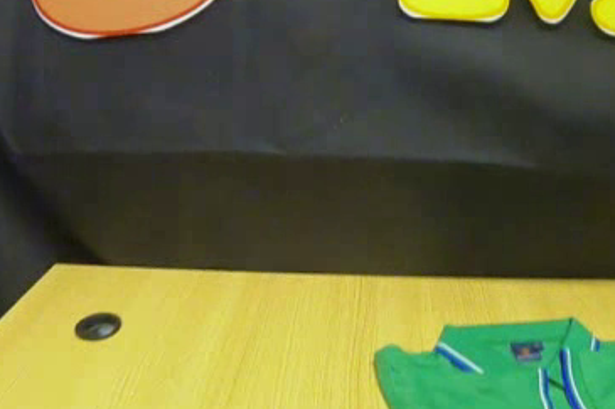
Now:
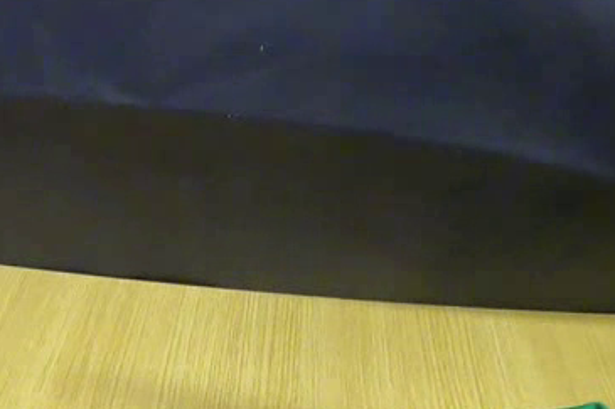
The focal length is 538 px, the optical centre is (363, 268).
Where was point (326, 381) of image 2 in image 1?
[394, 323]
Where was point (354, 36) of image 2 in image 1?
[383, 109]
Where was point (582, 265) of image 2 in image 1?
[556, 240]
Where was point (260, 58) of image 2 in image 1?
[336, 125]
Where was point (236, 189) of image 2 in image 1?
[329, 202]
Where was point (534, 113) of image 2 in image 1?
[490, 139]
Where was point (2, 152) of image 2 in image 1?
[186, 186]
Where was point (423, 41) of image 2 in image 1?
[419, 107]
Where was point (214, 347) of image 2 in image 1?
[320, 309]
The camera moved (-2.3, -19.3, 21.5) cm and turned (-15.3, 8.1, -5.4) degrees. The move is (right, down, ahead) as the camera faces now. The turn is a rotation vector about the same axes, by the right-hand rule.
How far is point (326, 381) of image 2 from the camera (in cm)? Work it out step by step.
Same point in image 1: (394, 323)
Lens distortion: too large to triangulate
Depth by eye ≈ 40.1 cm
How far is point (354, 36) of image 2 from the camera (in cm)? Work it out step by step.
Same point in image 1: (383, 109)
Lens distortion: too large to triangulate
Depth by eye ≈ 28.2 cm
